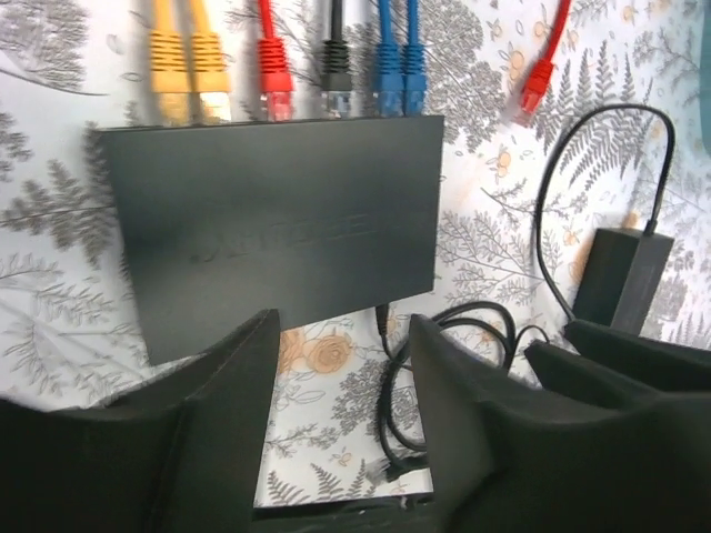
**Question:** How far is pixel column 487, row 74 from me, looking through this camera? No need to be exact. Reply in plain English.
**Answer:** Estimated at 257 mm.

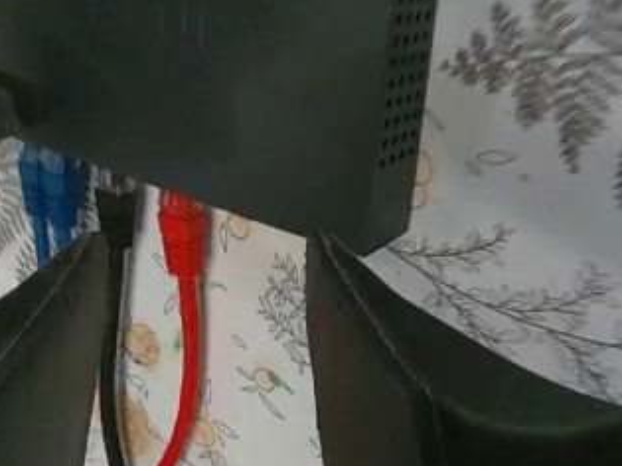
**Question:** How far is pixel column 46, row 449 from me, looking through this camera? No need to be exact. Reply in plain English.
**Answer:** Estimated at 97 mm.

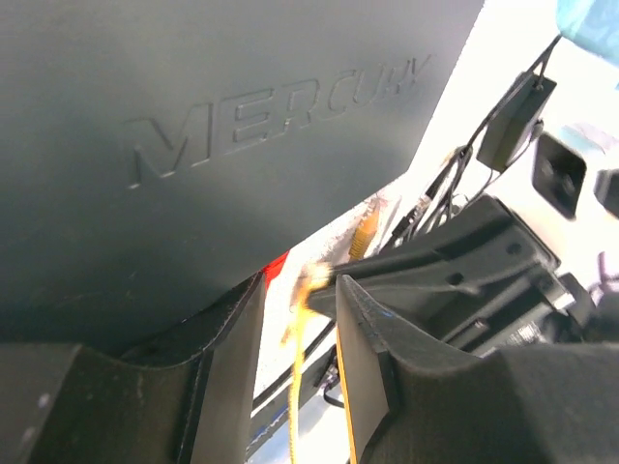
**Question:** How far is pixel column 201, row 141 from me, looking through this camera? No need to be exact. Reply in plain English.
**Answer:** Estimated at 65 mm.

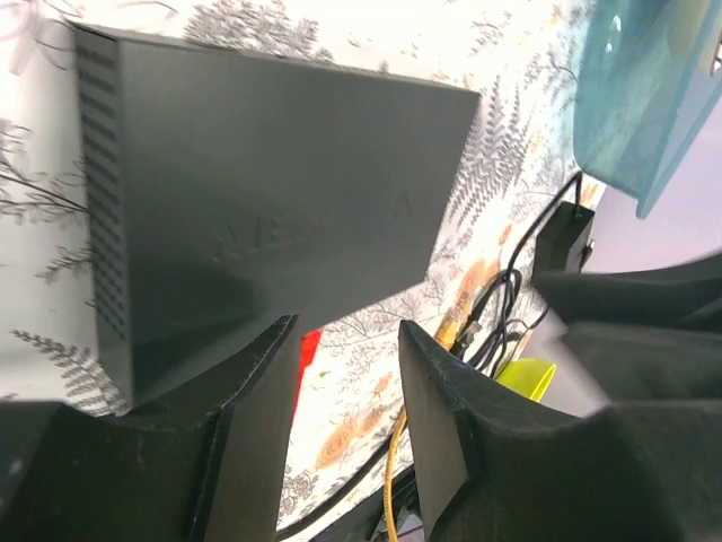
**Question:** How far is pixel column 300, row 103 from me, looking through this camera? No need to be exact. Reply in plain English.
**Answer:** Estimated at 126 mm.

